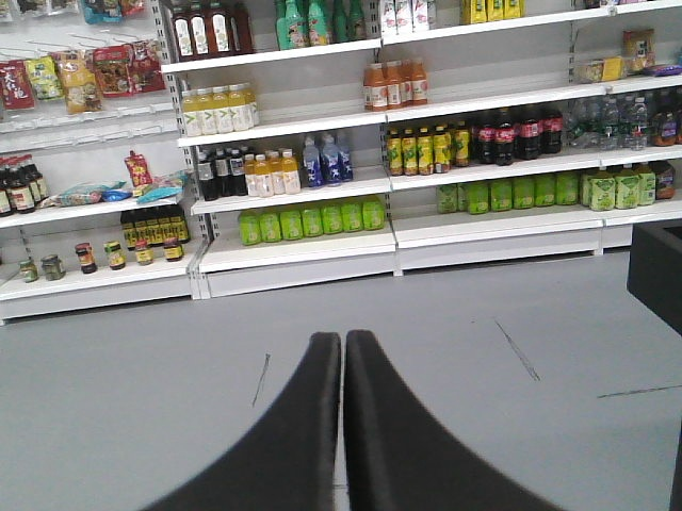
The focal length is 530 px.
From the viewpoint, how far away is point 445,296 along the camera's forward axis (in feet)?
7.131

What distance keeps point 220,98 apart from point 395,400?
229.3 cm

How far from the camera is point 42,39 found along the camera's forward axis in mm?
2399

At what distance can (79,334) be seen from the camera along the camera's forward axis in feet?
7.361

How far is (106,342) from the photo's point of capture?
2.147m

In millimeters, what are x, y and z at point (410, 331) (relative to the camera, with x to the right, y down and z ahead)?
(263, 343, 1942)

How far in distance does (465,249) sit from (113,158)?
1.743 meters

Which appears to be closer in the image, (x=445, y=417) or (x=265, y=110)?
(x=445, y=417)

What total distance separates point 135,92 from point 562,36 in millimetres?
1982

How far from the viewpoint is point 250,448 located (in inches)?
2.86

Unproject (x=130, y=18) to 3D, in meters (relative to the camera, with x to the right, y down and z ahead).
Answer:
(-0.935, -0.990, 2.390)

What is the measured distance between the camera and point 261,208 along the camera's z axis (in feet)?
8.306

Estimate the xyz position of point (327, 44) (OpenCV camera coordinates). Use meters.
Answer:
(-0.047, -0.810, 2.200)

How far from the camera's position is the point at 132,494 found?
1366 mm

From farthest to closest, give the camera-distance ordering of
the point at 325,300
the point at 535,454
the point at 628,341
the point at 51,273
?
the point at 51,273, the point at 325,300, the point at 628,341, the point at 535,454

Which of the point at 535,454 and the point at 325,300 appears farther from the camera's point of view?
the point at 325,300

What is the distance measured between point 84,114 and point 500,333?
2.078 m

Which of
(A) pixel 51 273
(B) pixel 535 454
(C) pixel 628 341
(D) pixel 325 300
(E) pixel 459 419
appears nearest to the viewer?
(B) pixel 535 454

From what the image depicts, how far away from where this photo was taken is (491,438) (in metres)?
1.398

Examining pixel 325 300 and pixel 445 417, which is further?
pixel 325 300

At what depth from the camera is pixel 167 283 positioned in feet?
7.881

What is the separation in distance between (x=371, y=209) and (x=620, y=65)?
122.6cm

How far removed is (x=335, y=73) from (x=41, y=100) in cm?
136.9
